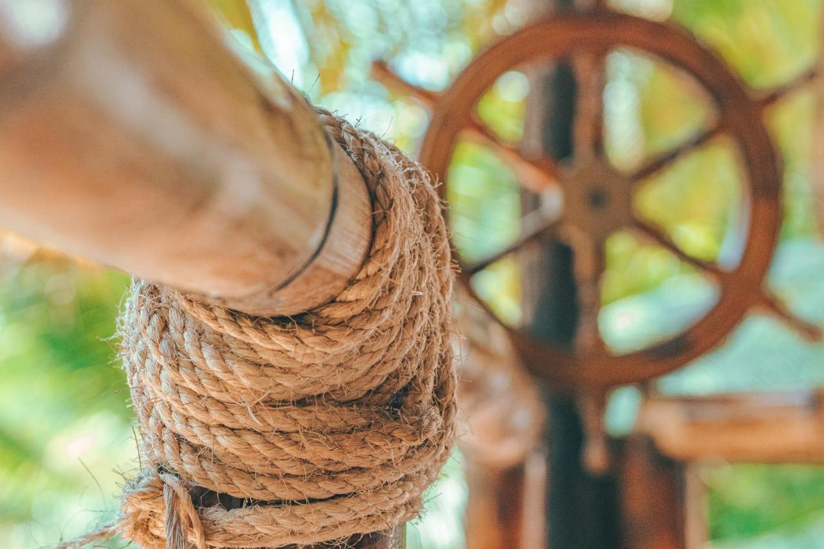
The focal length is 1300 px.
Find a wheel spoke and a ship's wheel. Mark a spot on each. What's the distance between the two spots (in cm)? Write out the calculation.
Wheel spoke: at (589, 104), depth ≈ 213.9 cm
Ship's wheel: at (615, 187), depth ≈ 203.1 cm
Offset in the image plane ≈ 14.6 cm
Depth offset = 213.9 - 203.1 = 10.8 cm
Distance = √(offset in the image plane² + depth offset²) = √(14.6² + 10.8²) = 18.2 cm
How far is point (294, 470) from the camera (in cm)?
113.2
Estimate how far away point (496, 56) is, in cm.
196.0
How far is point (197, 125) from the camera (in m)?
0.942
